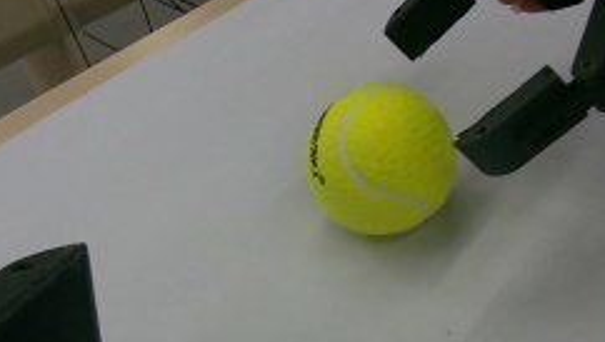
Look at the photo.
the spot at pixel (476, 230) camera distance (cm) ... 25.2
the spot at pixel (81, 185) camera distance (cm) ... 34.6
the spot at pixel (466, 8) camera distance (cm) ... 26.7
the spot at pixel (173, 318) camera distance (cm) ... 24.2
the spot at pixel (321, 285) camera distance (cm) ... 24.2
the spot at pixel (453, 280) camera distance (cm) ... 23.0
